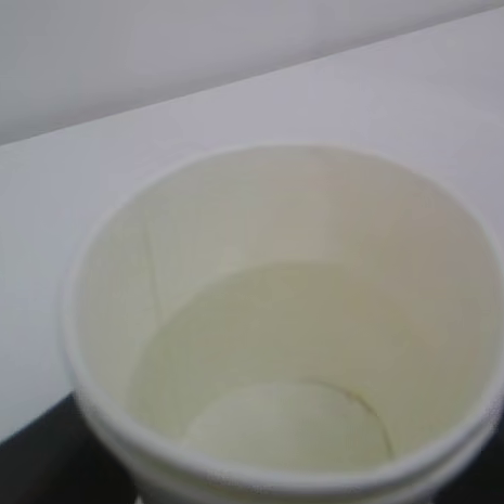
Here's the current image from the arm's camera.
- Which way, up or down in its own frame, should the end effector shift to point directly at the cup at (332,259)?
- Up.
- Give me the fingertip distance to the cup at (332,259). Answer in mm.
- 31 mm.
